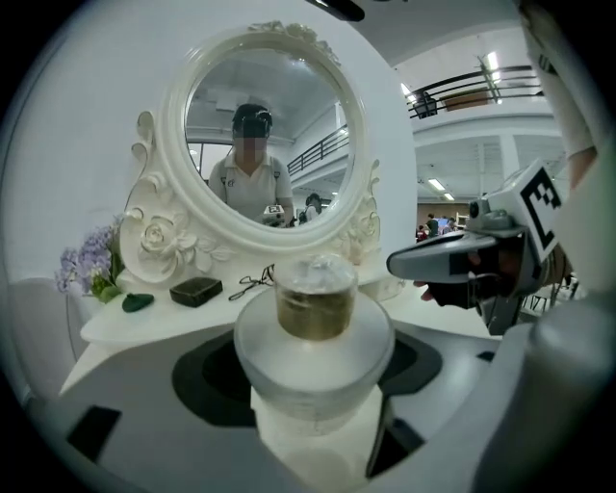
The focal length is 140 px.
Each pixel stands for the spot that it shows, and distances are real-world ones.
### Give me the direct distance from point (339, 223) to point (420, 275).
That's roughly 26.2 cm.

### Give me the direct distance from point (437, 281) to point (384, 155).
That's roughly 56.9 cm.

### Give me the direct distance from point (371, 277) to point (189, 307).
That's roughly 33.8 cm.

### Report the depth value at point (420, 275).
Maybe 11.6 cm.

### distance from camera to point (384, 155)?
47.8 cm, roughly.

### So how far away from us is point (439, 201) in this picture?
The depth is 389.1 cm.

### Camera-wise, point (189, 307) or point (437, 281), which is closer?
Point (437, 281) is closest.

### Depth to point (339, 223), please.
The depth is 36.2 cm.

